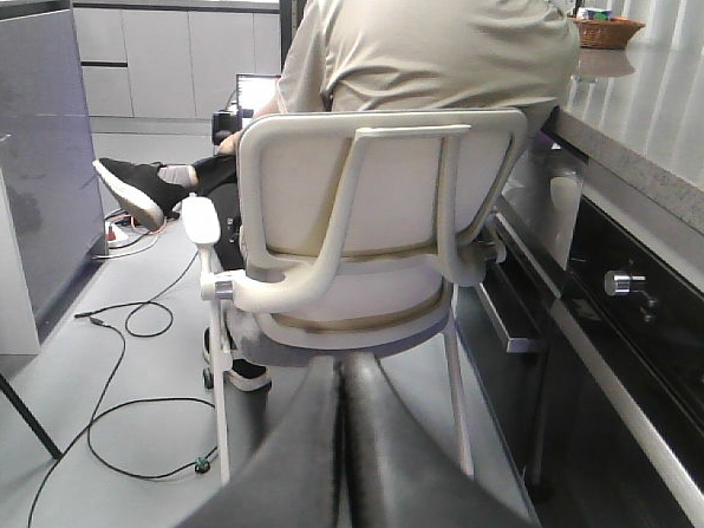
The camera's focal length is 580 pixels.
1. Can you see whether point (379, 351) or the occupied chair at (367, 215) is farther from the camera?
point (379, 351)
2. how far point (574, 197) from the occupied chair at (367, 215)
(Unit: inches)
12.5 inches
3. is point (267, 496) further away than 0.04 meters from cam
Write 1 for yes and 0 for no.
1
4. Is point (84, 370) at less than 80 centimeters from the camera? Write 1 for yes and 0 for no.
0
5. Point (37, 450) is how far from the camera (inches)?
52.3 inches
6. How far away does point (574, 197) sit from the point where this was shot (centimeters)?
88.7 centimeters
